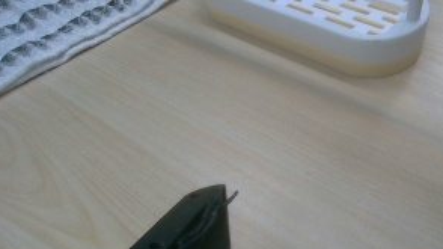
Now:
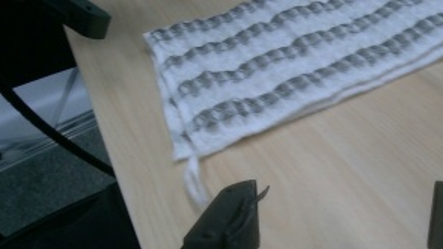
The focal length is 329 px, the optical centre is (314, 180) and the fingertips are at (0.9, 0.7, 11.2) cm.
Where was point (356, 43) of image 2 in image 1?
[83, 7]
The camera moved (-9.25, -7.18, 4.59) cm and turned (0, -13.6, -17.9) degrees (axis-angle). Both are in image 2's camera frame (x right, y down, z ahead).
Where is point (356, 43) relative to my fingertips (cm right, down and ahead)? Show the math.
In image 1: (83, 7)
Lens distortion: small
Without the rotation = (83, 7) rotated by (0, 13.6, 17.9) degrees = (238, -20)
Shift in x = 238 − 356 = -118 px
Pixels from centre = 238 − 314 = -76 px
Depth = (focal length × move right − pixels from centre × move ahead) ÷ shift = (329 × (-9.25) − (-76) × 4.59) ÷ (-118) = (-3043.25 − (-348.84)) ÷ (-118) = -2694.41 ÷ (-118) = 22.8 cm
Right of the camera = (x − centre x) × depth ÷ focal length = (356 − 314) × 22.8 ÷ 329 = 2.9 cm
Down from the camera = (y − centre y) × depth ÷ focal length = (43 − 180) × 22.8 ÷ 329 = -9.5 cm
Offset = (right, down, depth) − fingertips = (2.9, -9.5, 22.8) − (0.9, 0.7, 11.2) = (2.0, -10.2, 11.6) cm
Between the fingers? no
